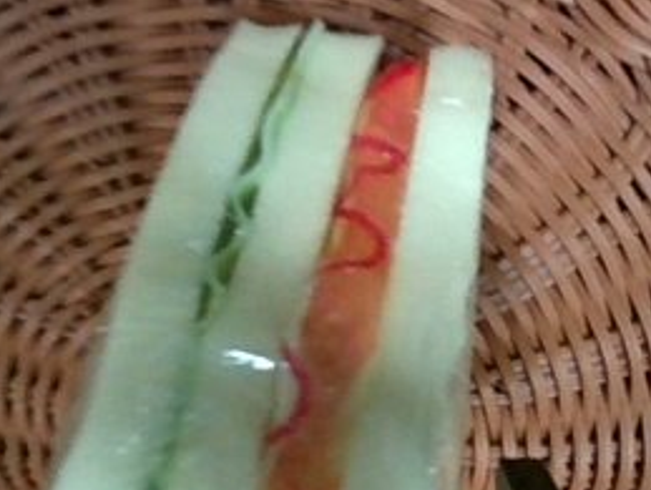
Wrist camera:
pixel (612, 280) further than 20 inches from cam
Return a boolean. False
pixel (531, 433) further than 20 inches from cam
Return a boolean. False
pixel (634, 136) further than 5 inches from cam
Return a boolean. True
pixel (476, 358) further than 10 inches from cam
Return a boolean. False
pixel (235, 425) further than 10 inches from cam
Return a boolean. False
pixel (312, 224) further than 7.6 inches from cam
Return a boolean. False
